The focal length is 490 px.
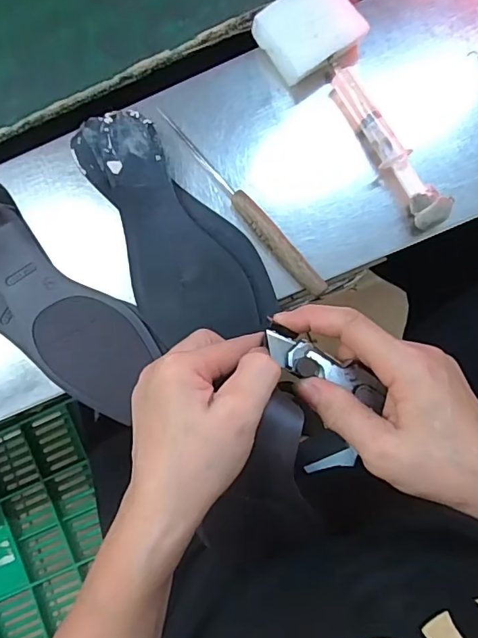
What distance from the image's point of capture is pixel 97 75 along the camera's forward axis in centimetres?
42.4

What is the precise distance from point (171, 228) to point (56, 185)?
0.110 m

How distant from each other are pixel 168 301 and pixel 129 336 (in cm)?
4.2

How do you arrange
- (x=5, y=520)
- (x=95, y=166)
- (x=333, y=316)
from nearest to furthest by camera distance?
(x=333, y=316) < (x=95, y=166) < (x=5, y=520)

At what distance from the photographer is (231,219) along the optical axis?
1.256 feet

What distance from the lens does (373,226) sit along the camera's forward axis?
1.226ft

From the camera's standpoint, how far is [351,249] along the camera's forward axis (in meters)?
0.373

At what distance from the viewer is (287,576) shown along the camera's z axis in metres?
0.272

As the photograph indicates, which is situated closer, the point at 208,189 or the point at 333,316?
the point at 333,316

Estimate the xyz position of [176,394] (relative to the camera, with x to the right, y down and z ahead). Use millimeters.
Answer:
(-33, 39, 255)

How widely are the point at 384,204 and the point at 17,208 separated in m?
0.293

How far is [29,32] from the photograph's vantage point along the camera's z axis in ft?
1.400

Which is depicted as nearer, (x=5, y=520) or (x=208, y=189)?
(x=208, y=189)

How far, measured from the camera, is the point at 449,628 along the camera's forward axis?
0.671 feet

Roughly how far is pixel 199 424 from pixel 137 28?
0.364 meters

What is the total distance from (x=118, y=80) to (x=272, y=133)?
0.147m

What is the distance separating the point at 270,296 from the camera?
37.7cm

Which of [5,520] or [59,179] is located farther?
[5,520]

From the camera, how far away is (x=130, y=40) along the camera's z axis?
16.73 inches

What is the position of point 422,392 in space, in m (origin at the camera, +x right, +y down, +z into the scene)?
(0.096, 0.039, 0.257)

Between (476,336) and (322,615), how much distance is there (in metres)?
0.360

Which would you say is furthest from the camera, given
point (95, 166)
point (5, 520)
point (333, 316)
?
point (5, 520)

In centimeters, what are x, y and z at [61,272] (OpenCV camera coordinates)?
(-14.2, -3.7, 38.8)
